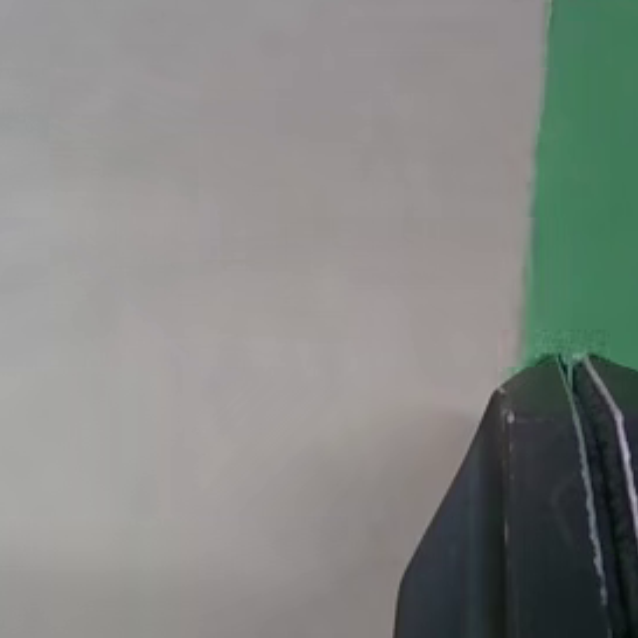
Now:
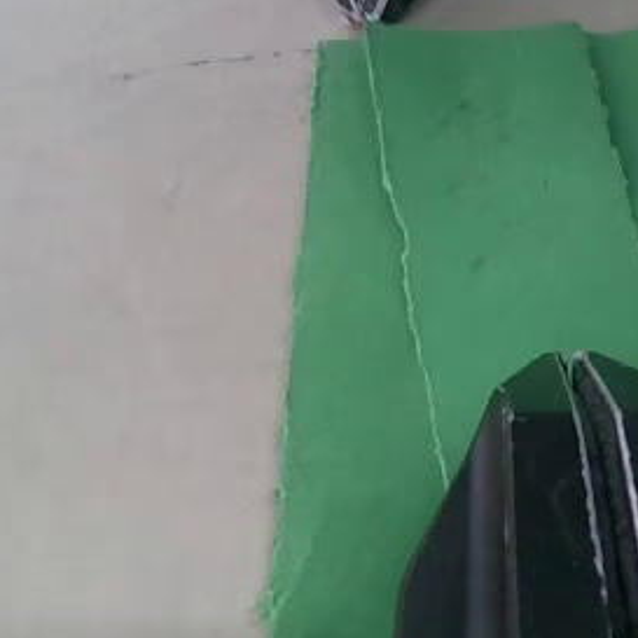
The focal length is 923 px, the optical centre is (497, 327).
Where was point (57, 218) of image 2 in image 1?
[308, 86]
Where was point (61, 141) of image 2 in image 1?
[309, 24]
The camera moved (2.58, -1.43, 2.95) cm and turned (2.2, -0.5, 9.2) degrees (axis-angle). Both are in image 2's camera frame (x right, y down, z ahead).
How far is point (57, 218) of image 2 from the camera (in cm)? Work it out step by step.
Match in image 1: (308, 86)
Lens distortion: small
With the camera's turn undone = (308, 86) rotated by (-2.2, 0.5, -9.2) degrees = (285, 156)
Parallax in x = 285 − 57 = 228 px
Pixels from centre = 285 − 497 = -212 px
Depth = (focal length × move right − pixels from centre × move ahead) ÷ parallax = (923 × 2.58 − (-212) × 2.95) ÷ 228 = (2381.34 − (-625.4)) ÷ 228 = 3006.74 ÷ 228 = 13.2 cm
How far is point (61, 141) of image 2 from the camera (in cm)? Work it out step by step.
Match in image 1: (309, 24)
Lens distortion: small
With the camera's turn undone = (309, 24) rotated by (-2.2, 0.5, -9.2) degrees = (277, 96)
Parallax in x = 277 − 61 = 216 px
Pixels from centre = 277 − 497 = -220 px
Depth = (focal length × move right − pixels from centre × move ahead) ÷ parallax = (923 × 2.58 − (-220) × 2.95) ÷ 216 = (2381.34 − (-649)) ÷ 216 = 3030.34 ÷ 216 = 14.0 cm
